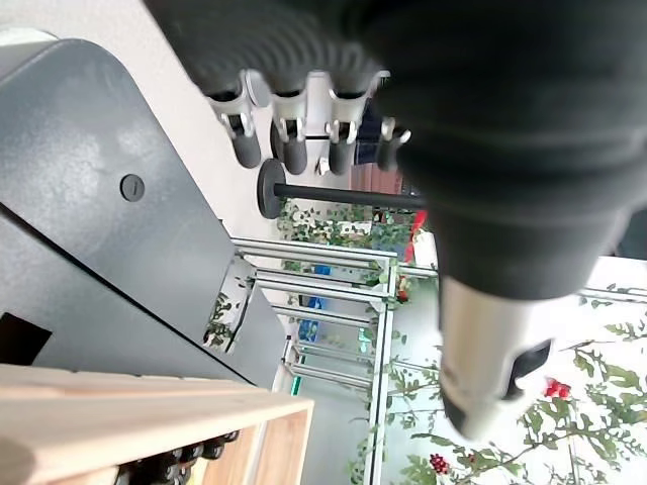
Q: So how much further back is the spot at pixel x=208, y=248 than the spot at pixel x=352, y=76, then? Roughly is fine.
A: 25 centimeters
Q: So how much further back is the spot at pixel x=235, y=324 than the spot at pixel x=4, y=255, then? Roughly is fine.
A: 27 centimeters
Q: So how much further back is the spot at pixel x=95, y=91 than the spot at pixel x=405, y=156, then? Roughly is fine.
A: 14 centimeters
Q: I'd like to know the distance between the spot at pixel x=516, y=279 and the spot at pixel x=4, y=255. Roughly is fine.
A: 23 centimeters
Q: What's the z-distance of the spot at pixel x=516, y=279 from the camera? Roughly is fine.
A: 6 centimeters
